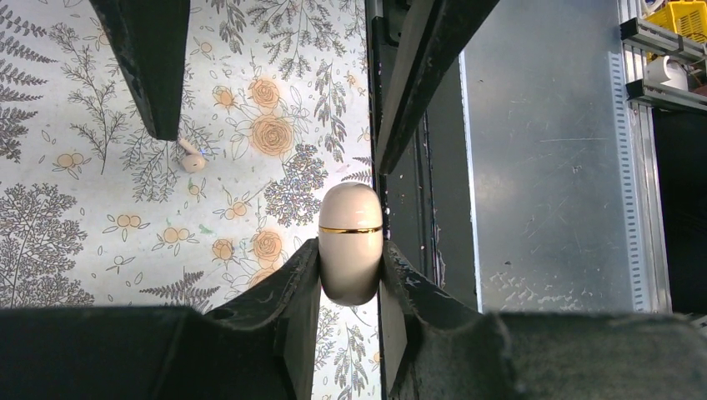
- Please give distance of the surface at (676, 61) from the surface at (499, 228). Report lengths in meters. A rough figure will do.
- 0.59 metres.
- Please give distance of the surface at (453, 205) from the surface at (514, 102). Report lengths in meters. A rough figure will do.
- 0.19 metres.
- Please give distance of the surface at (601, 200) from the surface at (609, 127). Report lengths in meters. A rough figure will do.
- 0.13 metres.
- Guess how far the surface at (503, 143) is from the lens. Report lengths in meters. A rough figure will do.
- 0.48 metres.
